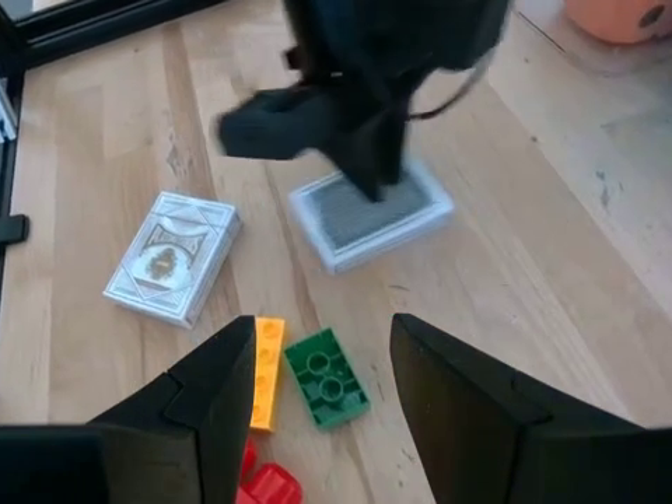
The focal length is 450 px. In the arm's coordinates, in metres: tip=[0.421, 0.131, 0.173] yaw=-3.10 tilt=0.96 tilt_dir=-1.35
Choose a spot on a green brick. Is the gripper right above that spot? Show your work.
Green brick: pixel (336, 399)
Where the gripper would land: (372, 450)
Gap right in the image ≈ -0.015 m
Gap up in the image ≈ 0.023 m
Image right, in the arm's axes = (cos(yaw), sin(yaw)) = (cos(-3.10), sin(-3.10)) = (-0.999, -0.042)
Image up, in the arm's axes = (-sin(yaw), cos(yaw)) = (0.042, -0.999)
Move = gap right · image right + gap up · image up = -0.015 · (-0.999, -0.042) + 0.023 · (0.042, -0.999) = (0.016, -0.022) m
Goal = tip + move = (0.421, 0.131) + (0.016, -0.022) = (0.437, 0.109) m
Length of the move = √(0.016² + (-0.022)²) = 0.027 m
Lined up (within 0.02 m)? 0.027 ≥ 0.02, so no
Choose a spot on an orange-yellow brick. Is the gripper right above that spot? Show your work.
Orange-yellow brick: pixel (270, 326)
Where the gripper would land: (372, 450)
Gap right in the image ≈ -0.051 m
Gap up in the image ≈ 0.067 m
Image right, in the arm's axes = (cos(yaw), sin(yaw)) = (cos(-3.10), sin(-3.10)) = (-0.999, -0.042)
Image up, in the arm's axes = (-sin(yaw), cos(yaw)) = (0.042, -0.999)
Move = gap right · image right + gap up · image up = -0.051 · (-0.999, -0.042) + 0.067 · (0.042, -0.999) = (0.054, -0.065) m
Goal = tip + move = (0.421, 0.131) + (0.054, -0.065) = (0.475, 0.066) m
Length of the move = √(0.054² + (-0.065)²) = 0.085 m
Lined up (within 0.02 m)? 0.085 ≥ 0.02, so no
